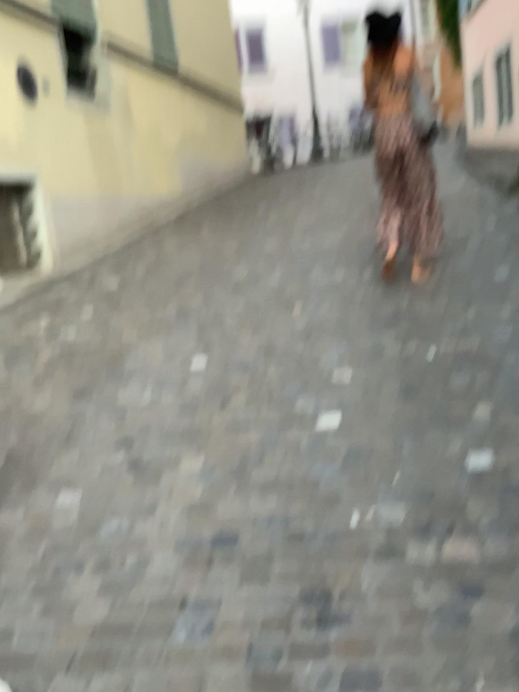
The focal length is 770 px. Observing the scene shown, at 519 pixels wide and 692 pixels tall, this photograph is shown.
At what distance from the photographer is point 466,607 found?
1975mm

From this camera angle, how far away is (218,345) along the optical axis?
3756 mm

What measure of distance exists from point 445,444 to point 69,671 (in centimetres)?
151

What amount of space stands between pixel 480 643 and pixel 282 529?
2.27ft

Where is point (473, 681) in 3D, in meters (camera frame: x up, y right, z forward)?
(-0.77, 0.49, 1.74)

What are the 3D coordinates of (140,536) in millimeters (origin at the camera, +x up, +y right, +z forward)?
(-606, -377, 2431)

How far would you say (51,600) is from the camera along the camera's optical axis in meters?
2.16

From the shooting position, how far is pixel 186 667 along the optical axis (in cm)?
185

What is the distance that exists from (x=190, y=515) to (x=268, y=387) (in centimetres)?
100

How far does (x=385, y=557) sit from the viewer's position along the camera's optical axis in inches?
85.6

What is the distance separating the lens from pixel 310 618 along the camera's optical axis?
1964 millimetres

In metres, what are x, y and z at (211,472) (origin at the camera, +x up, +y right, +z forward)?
(-0.45, -0.17, 2.74)

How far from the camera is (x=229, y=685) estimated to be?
5.82 feet

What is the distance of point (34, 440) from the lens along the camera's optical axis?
3232 mm

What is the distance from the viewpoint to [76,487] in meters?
2.78
